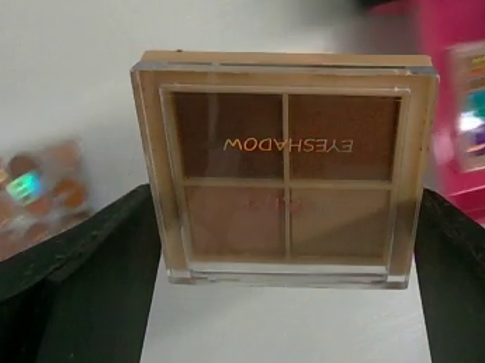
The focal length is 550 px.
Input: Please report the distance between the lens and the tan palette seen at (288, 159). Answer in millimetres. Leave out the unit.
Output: 126
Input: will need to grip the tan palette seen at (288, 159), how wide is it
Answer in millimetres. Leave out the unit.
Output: 64
